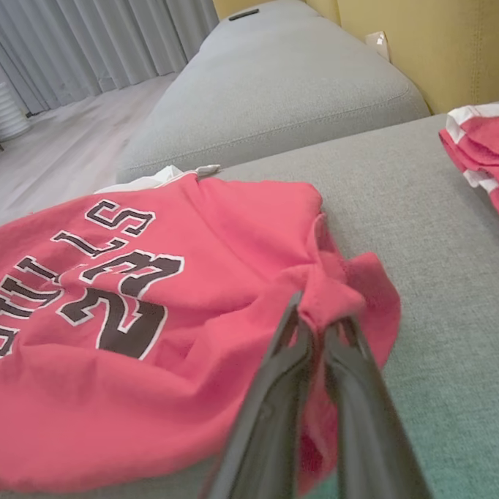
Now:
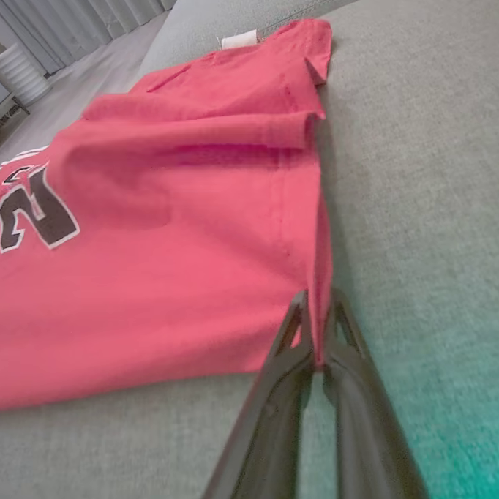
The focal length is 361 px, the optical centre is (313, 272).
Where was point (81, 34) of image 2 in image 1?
[72, 82]
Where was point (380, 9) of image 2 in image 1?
[339, 170]
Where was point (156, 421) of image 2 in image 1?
out of view
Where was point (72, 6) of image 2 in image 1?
[68, 57]
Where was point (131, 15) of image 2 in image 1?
[124, 74]
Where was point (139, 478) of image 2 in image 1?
out of view
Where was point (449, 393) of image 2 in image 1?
out of view
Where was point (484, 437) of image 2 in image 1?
out of view
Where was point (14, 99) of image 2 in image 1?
out of view
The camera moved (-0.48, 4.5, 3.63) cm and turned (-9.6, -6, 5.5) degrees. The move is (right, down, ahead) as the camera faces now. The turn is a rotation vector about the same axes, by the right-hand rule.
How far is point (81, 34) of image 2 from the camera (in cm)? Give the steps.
Same point in image 1: (72, 82)
Lens distortion: too large to triangulate
Depth by eye ≈ 311.3 cm
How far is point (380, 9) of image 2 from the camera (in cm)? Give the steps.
Same point in image 1: (339, 170)
Lens distortion: small
With the camera's turn undone = (339, 170) rotated by (9.6, 6, -5.5) degrees = (367, 95)
Shift in y = 95 - 9 = 86 px
Pixels from centre = 95 - 272 = -177 px
Depth = (focal length × move down - pixels from centre × move ahead) / shift = (361 × 4.5 - (-177) × 3.63) / 86 = (1624.5 - (-642.51)) / 86 = 2267.01 / 86 = 26.4 cm
